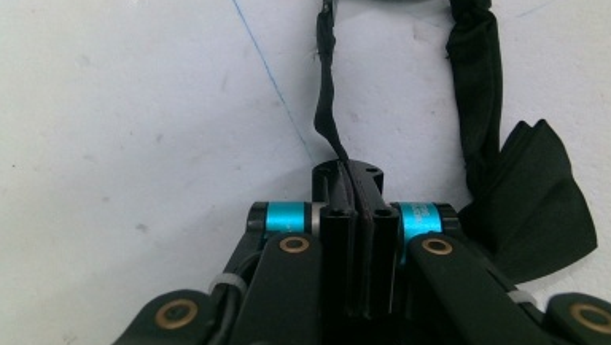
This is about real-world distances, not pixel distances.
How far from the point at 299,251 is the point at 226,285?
15 mm

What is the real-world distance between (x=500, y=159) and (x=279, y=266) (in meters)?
0.069

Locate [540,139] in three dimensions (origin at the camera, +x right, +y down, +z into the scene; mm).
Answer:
(62, -9, 90)

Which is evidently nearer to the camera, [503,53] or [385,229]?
[385,229]

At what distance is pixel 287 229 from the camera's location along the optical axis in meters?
0.081

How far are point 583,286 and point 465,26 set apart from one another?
0.094m

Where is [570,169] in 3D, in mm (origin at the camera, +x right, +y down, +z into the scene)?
(87, -1, 111)

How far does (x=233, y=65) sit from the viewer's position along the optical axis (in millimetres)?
126

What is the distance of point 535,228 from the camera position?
0.307ft

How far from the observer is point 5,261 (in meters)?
0.116

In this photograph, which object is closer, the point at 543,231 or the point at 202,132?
the point at 543,231

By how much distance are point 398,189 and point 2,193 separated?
0.136 m

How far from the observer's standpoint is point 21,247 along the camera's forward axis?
117 mm

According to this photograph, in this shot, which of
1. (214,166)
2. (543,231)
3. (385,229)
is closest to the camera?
(385,229)

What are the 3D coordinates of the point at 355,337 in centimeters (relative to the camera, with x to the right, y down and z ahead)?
(1.2, 3.8, 7.9)

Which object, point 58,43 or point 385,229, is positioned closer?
point 385,229

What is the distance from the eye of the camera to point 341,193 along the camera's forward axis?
8.4 cm

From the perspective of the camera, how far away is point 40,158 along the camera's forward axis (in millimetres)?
122

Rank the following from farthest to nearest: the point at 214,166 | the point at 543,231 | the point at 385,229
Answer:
the point at 214,166 → the point at 543,231 → the point at 385,229

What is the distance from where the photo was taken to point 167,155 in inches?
4.75

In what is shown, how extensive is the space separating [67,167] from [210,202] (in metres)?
0.053

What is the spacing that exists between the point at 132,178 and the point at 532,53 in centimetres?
14.8

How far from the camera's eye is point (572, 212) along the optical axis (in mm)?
106
